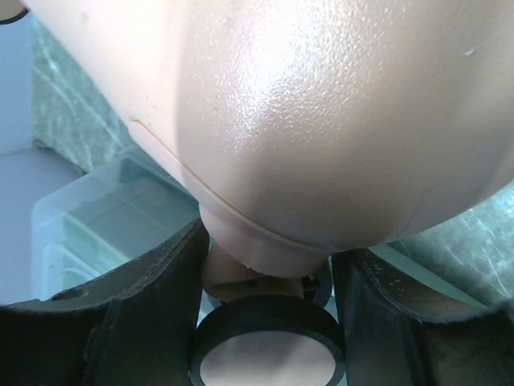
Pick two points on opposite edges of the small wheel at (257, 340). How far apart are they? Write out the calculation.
True size ≈ 4.9 cm
Opposite edges: (192, 340), (343, 340)
Size in the image = 343 − 192 = 151 px
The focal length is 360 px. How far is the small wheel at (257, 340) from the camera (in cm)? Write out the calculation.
Depth = focal length × true size / size in the image = 360 × 4.9 / 151 = 11.7 cm
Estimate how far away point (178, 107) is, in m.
0.08
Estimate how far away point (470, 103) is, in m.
0.07
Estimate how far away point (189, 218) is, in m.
0.31
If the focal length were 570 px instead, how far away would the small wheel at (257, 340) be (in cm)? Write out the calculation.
Depth = focal length × true size / size in the image = 570 × 4.9 / 151 = 18.5 cm
